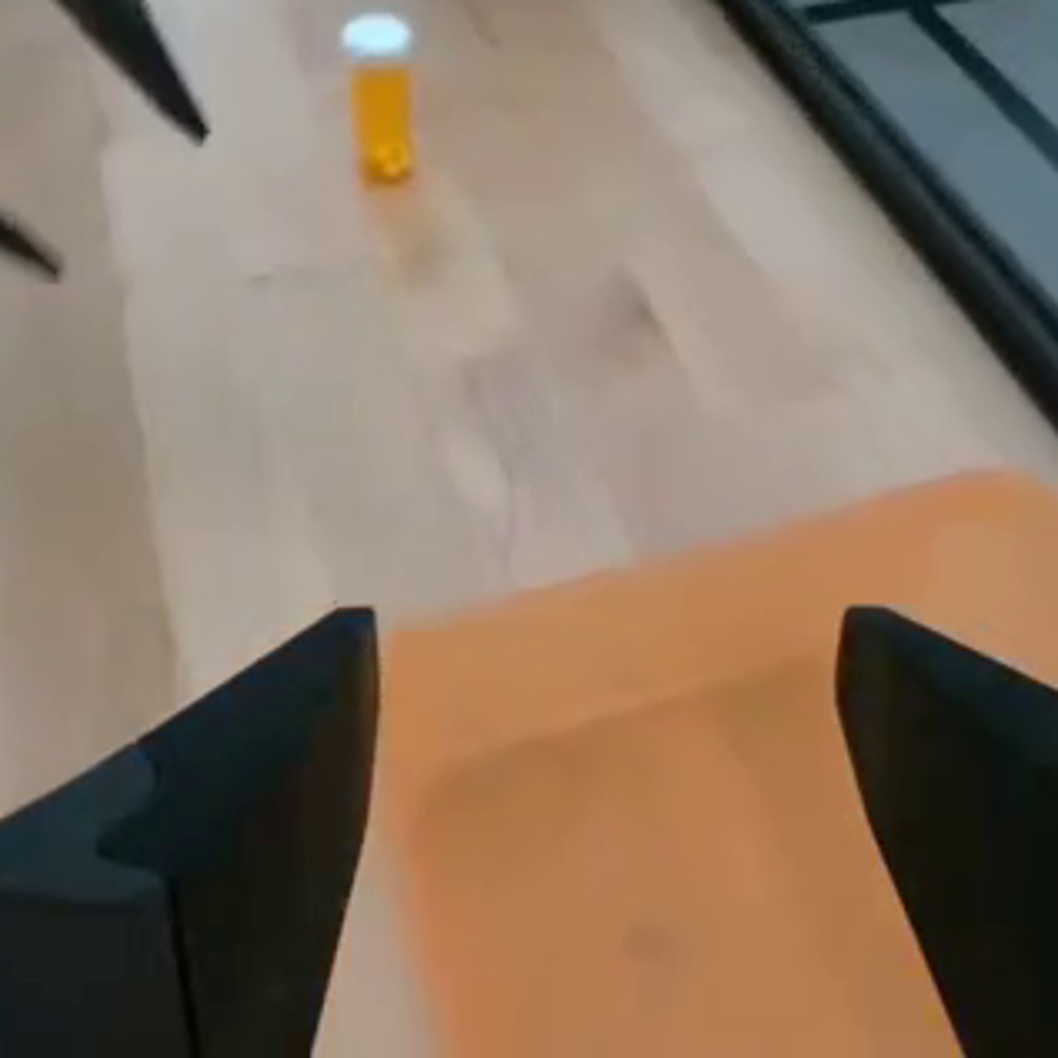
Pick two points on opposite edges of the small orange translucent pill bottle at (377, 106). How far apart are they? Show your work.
Real size ≈ 6.5 cm
Opposite edges: (377, 15), (377, 181)
Apparent size = 181 − 15 = 166 px
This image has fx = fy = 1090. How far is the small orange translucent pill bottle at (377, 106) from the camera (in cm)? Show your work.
Depth = focal length × real size ÷ apparent size = 1090 × 6.5 ÷ 166 = 42.7 cm
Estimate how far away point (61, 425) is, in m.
0.363
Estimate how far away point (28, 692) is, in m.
0.304
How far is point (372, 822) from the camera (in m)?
0.283
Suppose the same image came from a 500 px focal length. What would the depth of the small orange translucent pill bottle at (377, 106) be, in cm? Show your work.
Depth = focal length × real size ÷ apparent size = 500 × 6.5 ÷ 166 = 19.6 cm
